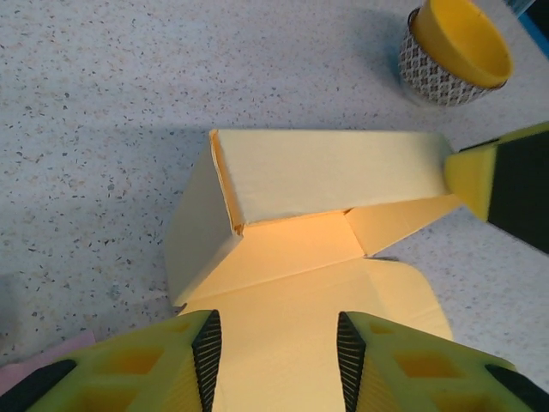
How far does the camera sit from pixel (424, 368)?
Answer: 2.8 inches.
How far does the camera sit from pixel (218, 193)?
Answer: 4.9 inches.
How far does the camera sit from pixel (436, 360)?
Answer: 2.7 inches.
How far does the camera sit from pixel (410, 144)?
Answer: 7.0 inches.
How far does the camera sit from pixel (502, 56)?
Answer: 13.4 inches.
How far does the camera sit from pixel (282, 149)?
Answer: 5.3 inches.
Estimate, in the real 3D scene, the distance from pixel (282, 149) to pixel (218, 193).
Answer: 1.3 inches.
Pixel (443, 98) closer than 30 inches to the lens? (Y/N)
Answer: Y.
